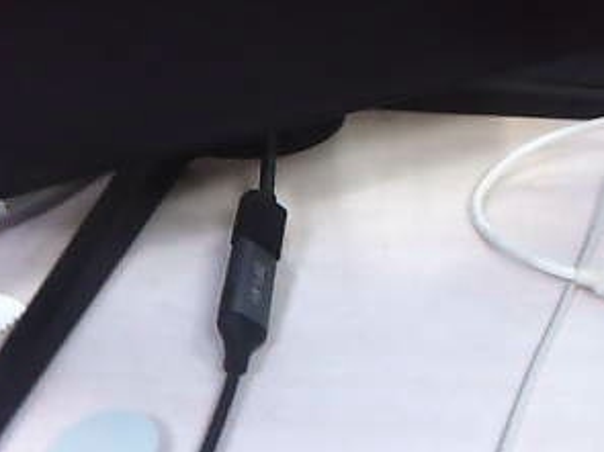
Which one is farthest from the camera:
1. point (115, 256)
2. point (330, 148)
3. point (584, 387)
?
point (330, 148)

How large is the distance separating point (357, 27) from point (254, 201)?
0.084 metres

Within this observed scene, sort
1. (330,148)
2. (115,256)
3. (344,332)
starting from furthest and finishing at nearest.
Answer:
1. (330,148)
2. (115,256)
3. (344,332)

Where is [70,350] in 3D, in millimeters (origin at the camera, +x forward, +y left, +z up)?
(346, 82, -45)

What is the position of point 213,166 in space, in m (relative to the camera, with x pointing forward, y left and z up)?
(0.457, 0.042, 0.028)

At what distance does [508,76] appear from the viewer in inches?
19.39

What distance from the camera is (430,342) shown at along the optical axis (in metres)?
0.337

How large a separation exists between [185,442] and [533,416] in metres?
0.114

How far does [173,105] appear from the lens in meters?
0.371

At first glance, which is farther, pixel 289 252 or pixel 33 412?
pixel 289 252

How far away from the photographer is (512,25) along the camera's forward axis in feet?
1.392

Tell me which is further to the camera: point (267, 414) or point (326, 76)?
point (326, 76)

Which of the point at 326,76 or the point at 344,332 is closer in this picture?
the point at 344,332

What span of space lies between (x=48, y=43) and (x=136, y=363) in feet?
0.373

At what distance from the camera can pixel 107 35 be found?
342 mm

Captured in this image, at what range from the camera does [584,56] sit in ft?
1.500

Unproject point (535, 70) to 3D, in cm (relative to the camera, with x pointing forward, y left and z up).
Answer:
(49.4, -12.6, 8.4)

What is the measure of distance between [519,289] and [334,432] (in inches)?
4.11

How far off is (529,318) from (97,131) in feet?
0.580

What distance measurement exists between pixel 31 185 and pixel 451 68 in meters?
0.188

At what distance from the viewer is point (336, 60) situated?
395 mm

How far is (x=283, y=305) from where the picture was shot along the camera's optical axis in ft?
1.184

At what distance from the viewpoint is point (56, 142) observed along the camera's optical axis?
356 mm
